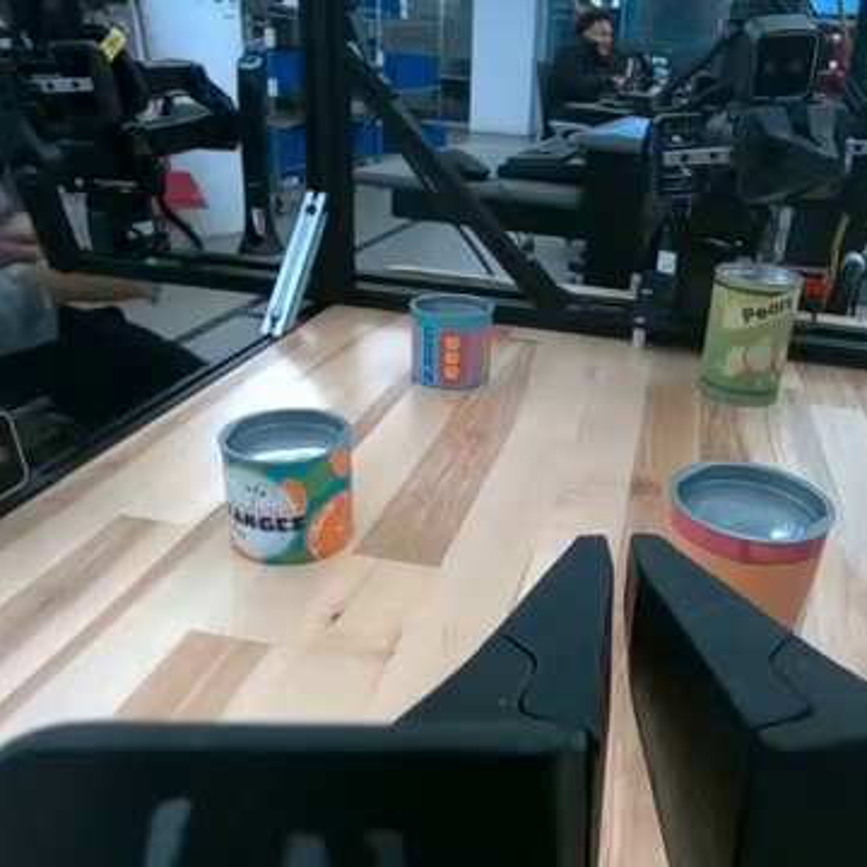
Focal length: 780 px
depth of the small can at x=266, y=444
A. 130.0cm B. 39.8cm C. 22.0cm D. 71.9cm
B
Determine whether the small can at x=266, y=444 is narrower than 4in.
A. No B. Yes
B
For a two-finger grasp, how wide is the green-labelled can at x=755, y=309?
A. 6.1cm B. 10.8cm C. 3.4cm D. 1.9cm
A
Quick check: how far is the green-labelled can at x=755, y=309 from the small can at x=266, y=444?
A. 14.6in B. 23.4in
A
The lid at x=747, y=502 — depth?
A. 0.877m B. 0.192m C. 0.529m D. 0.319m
D
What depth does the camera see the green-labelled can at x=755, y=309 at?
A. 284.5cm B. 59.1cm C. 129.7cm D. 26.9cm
B
